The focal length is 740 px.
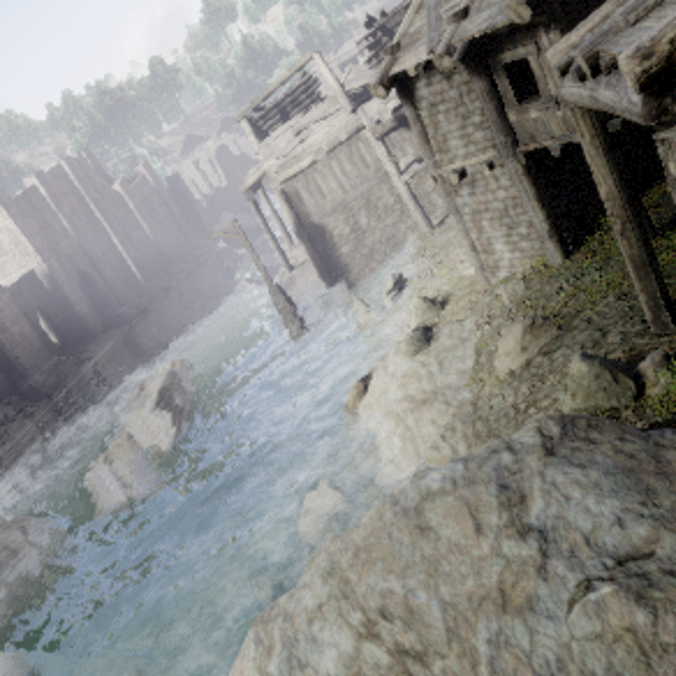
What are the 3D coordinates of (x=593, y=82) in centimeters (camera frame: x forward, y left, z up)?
(1008, -322, 330)

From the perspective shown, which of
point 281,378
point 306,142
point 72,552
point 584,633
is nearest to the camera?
point 584,633

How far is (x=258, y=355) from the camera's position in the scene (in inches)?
1354

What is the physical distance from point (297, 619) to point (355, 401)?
1155cm

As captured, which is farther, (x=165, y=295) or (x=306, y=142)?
(x=165, y=295)

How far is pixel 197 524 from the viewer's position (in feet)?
71.9

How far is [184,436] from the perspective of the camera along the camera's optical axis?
98.4 ft

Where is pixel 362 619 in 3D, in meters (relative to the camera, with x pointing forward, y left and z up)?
(8.35, -0.22, -3.15)

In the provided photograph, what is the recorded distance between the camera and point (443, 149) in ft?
64.4

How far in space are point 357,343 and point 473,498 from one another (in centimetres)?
1813

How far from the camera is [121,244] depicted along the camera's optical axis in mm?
61517

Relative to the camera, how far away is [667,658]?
20.8 ft

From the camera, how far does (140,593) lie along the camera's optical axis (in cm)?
2006

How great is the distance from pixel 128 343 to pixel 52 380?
6422mm

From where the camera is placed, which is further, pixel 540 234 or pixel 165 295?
pixel 165 295

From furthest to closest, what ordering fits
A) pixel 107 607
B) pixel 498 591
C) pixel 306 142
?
pixel 306 142, pixel 107 607, pixel 498 591

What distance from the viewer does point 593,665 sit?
662 cm

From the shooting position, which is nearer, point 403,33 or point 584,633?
point 584,633

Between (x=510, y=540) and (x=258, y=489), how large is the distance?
560 inches

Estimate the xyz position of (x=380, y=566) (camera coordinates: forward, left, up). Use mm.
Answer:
(8635, -441, -2633)

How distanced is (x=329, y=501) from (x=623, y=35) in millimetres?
11464

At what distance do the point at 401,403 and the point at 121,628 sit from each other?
949cm

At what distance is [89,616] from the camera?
20438 millimetres
